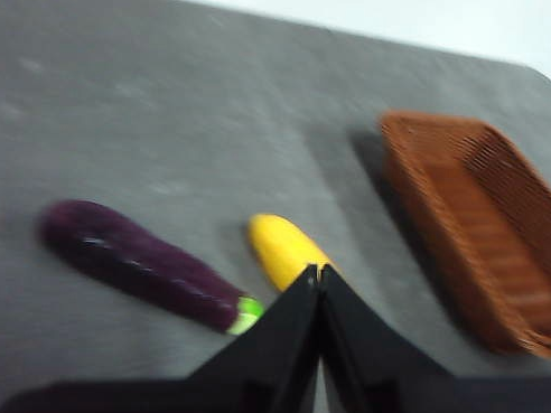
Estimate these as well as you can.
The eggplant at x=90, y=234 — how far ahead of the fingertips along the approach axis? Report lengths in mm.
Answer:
Estimated 181 millimetres.
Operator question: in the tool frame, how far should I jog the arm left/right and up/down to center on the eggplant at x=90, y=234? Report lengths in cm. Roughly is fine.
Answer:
You'd move 15 centimetres left and 8 centimetres down.
